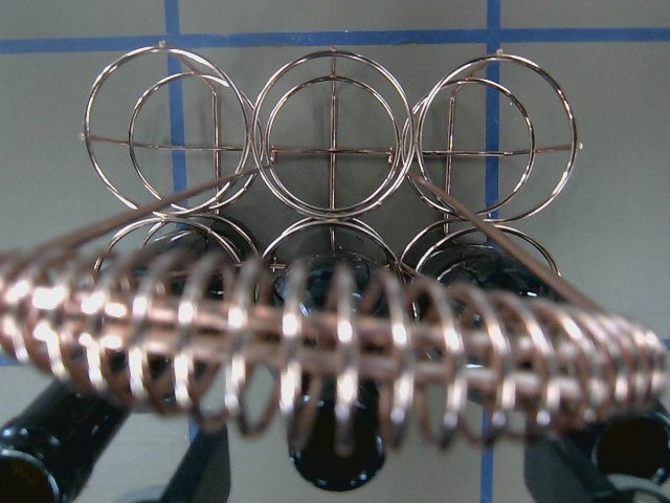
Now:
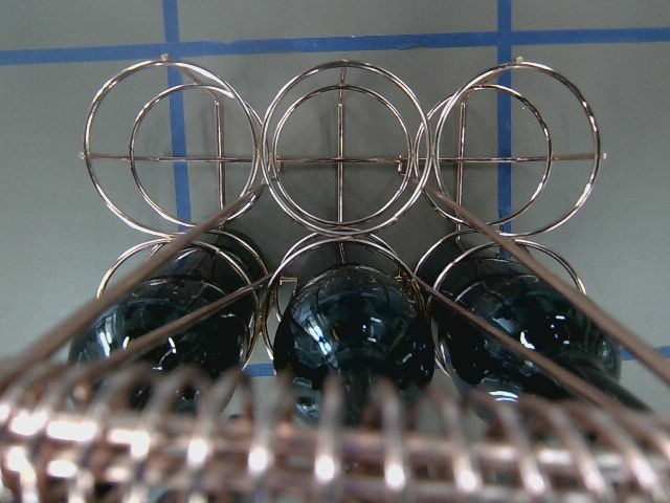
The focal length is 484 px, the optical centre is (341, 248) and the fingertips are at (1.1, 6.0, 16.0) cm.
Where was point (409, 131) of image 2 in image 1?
[396, 121]
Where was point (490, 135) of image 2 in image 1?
[479, 130]
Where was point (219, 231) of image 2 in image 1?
[214, 215]
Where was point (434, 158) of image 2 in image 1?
[417, 145]
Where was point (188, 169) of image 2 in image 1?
[186, 157]
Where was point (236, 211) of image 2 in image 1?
[229, 194]
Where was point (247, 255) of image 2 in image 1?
[240, 239]
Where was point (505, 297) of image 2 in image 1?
[480, 273]
